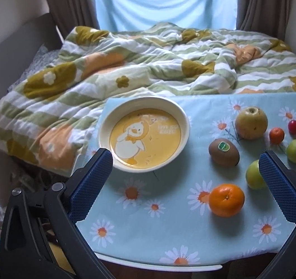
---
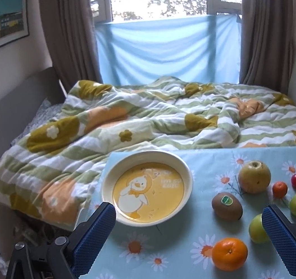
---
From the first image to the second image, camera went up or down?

up

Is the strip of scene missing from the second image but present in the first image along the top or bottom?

bottom

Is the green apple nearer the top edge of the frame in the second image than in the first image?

no

